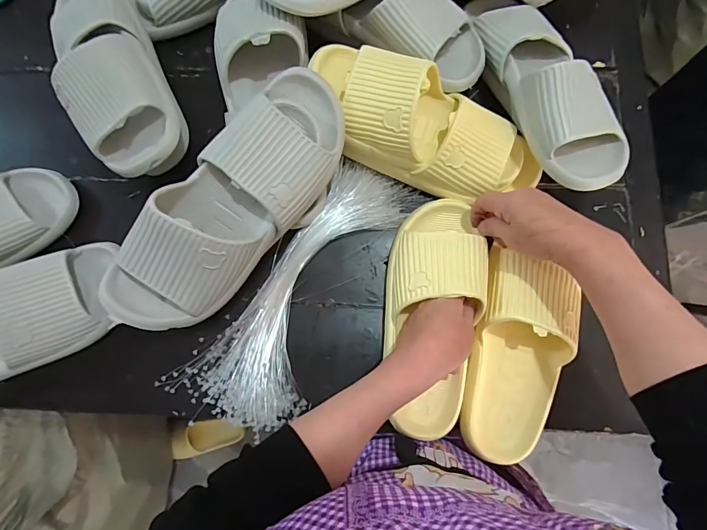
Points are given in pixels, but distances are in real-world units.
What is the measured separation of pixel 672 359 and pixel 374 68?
1.229 ft

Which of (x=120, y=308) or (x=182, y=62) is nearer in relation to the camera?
(x=120, y=308)

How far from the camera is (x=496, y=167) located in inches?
18.04

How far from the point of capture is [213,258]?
379 mm

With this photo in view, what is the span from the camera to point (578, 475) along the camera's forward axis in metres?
1.260

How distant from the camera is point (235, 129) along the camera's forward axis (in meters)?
0.396

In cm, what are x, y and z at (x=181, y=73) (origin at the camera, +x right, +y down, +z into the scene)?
(-22.9, -25.5, 53.1)

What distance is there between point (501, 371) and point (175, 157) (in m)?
0.465

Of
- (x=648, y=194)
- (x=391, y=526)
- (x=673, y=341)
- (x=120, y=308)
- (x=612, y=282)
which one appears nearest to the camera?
(x=391, y=526)

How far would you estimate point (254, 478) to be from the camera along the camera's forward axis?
33.3 cm

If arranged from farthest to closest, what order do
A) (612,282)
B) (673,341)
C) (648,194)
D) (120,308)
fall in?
1. (648,194)
2. (120,308)
3. (612,282)
4. (673,341)

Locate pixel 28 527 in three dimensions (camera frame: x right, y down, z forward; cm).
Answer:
(-61.1, 49.4, 75.0)

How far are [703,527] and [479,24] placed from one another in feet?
1.742

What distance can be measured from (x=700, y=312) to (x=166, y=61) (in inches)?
63.48

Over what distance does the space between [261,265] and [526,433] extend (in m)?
0.346

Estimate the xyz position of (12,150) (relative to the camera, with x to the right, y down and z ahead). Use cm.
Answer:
(-46.2, -15.5, 54.0)

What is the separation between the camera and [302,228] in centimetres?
47.3

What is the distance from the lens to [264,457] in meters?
0.342

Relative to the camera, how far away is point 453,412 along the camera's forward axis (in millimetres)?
424

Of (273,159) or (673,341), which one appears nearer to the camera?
(673,341)

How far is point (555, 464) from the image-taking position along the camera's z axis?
4.215ft

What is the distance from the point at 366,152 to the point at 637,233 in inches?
13.69

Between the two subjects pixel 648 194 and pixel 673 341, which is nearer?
pixel 673 341
